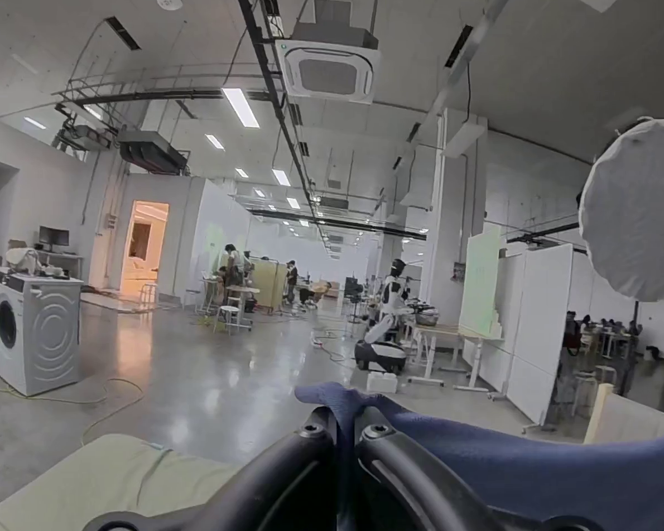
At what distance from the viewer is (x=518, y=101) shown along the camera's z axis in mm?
5047

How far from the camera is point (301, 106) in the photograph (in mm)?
6911

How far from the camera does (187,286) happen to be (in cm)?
650.9

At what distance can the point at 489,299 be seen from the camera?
3.731 m

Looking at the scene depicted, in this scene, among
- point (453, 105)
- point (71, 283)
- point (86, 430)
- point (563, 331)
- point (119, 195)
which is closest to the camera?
point (86, 430)

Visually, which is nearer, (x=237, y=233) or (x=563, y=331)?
(x=563, y=331)

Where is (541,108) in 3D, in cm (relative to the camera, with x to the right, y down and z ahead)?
(416.4, -319.0, 496.4)

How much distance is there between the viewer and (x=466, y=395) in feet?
11.188

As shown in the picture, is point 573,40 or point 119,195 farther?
point 119,195

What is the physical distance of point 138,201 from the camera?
6.632m

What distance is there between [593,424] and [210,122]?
8.704 meters

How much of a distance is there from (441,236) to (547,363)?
3.917 metres

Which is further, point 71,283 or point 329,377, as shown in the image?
point 329,377

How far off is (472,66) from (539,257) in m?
3.767

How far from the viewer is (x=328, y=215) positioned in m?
8.110

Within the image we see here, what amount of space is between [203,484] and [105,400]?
1.817 metres

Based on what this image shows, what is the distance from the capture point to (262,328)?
5.957m

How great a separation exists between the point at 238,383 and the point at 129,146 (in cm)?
565.3

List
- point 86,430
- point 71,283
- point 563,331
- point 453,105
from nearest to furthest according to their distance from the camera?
point 86,430
point 71,283
point 563,331
point 453,105

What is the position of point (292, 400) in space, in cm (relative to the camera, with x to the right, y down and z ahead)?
(-38.2, 128.8, 284.3)

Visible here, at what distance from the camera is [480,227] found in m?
6.062

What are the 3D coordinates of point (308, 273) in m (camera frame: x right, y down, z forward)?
(-0.563, 0.196, 7.699)

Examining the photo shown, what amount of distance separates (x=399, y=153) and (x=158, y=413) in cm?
787.5
